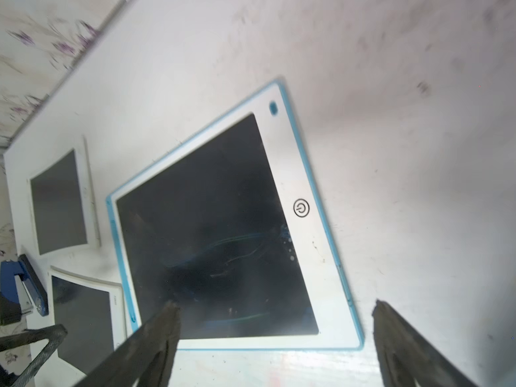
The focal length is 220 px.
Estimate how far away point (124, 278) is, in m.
0.297
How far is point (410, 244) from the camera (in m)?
0.137
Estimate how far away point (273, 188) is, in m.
0.181
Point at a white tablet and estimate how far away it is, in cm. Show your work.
Pixel: (60, 192)
Opposite edges: (54, 157), (68, 252)
Span in the image = sqrt((68 - 54)**2 + (252 - 157)**2) = 96 px
Real span ~ 15.7 cm
Distance from the camera = focal length * real span / span in the image = 220 * 15.7 / 96 = 36.0 cm
